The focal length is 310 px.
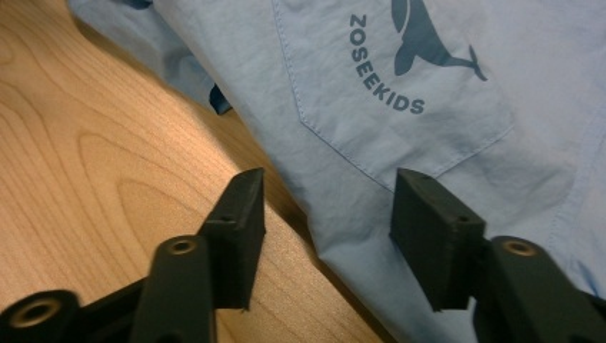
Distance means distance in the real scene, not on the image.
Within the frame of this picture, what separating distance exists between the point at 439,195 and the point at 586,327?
0.038 metres

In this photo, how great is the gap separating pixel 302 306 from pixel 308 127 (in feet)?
0.192

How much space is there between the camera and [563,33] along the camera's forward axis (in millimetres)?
177

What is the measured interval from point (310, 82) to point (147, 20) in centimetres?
8.1

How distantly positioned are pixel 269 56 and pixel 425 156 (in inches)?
2.71

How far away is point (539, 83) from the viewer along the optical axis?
0.519ft

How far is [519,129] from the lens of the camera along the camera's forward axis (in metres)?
0.133

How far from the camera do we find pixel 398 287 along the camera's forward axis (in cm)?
8.7

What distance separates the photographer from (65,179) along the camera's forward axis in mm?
114

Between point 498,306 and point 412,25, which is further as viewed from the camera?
point 412,25

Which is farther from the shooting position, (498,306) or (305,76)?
(305,76)

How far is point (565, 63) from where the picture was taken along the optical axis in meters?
0.167

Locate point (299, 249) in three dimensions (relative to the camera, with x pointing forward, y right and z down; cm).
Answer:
(11.0, -0.1, 2.7)

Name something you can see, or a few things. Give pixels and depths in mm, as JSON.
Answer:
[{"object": "chest pocket", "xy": [399, 92], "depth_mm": 121}]

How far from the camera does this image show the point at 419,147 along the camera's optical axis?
116 millimetres

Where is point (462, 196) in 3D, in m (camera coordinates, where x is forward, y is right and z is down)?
(0.109, 0.057, 0.009)

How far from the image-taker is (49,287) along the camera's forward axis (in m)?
0.097

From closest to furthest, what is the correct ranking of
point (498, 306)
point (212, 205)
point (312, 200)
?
1. point (498, 306)
2. point (312, 200)
3. point (212, 205)
